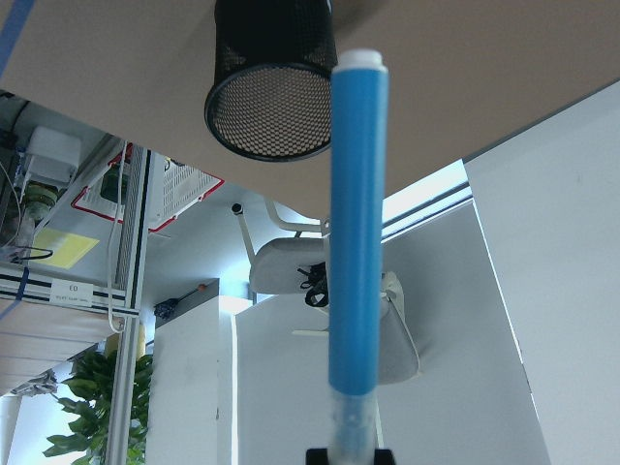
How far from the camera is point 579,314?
1.465m

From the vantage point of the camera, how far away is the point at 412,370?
5.585 feet

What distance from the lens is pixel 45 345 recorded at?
114.6 centimetres

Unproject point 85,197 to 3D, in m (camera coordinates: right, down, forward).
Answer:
(-0.847, -0.128, 1.686)

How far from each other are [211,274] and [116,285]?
1.993m

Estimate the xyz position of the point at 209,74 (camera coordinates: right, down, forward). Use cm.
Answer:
(-8.4, -13.2, 37.5)

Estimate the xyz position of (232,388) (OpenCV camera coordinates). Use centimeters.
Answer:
(-48.1, 98.4, 278.1)

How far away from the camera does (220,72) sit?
267 mm

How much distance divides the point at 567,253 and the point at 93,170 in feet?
5.438

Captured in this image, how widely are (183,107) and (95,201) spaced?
59.05 inches

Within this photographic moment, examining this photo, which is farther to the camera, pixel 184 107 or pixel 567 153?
pixel 567 153

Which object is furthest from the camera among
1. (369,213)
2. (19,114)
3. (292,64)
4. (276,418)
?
(276,418)

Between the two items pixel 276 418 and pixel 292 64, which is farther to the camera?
pixel 276 418

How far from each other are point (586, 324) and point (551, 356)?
155mm

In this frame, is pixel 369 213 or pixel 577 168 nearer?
pixel 369 213

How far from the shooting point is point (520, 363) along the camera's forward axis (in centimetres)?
164.0

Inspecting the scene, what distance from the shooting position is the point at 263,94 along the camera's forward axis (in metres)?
0.352

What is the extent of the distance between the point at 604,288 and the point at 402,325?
0.687m

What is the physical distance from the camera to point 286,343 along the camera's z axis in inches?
99.44

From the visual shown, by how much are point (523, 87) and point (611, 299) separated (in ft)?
4.245

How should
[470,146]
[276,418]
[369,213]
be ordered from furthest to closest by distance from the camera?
[276,418], [470,146], [369,213]

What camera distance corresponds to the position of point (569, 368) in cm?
145.5

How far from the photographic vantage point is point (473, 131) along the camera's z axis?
474 millimetres
